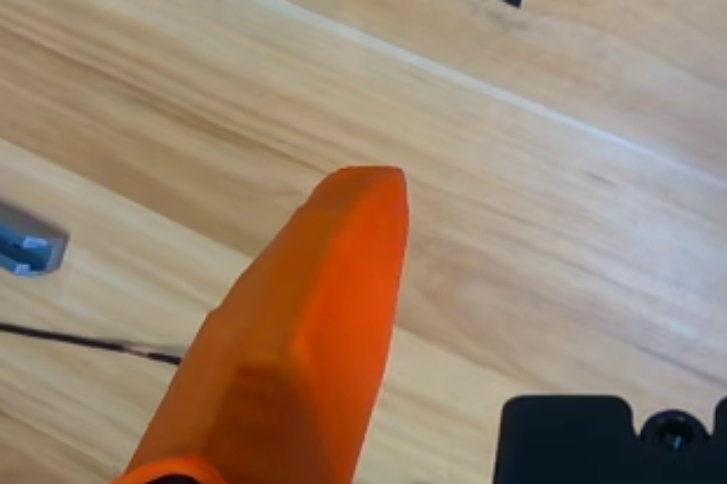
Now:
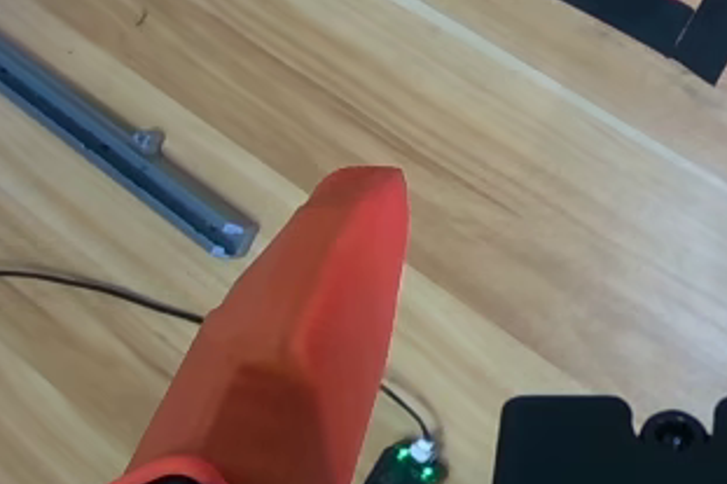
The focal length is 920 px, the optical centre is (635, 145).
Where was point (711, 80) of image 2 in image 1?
[515, 2]
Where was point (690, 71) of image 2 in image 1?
out of view
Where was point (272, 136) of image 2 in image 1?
[64, 136]
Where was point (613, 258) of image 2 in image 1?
[443, 206]
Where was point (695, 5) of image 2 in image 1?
out of view
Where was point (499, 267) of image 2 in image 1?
hidden
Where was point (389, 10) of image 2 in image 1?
out of view
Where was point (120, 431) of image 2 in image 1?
out of view
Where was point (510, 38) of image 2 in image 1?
out of view
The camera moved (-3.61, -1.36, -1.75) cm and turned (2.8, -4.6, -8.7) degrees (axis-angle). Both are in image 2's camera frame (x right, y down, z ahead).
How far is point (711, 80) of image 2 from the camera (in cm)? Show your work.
Match in image 1: (515, 2)
Lens distortion: small
Without the rotation = (515, 2) rotated by (-2.8, 4.6, 8.7) degrees = (609, 38)
Shift in x = 609 - 711 = -102 px
Pixels from centre = 609 - 635 = -26 px
Depth = (focal length * move right - pixels from centre * move ahead) / shift = (920 * (-3.61) - (-26) * (-1.75)) / (-102) = (-3321.2 - 45.5) / (-102) = -3366.7 / (-102) = 33.0 cm
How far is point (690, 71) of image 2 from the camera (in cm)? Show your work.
Match in image 1: out of view, so can't triangulate
Estimated depth: about 33.0 cm
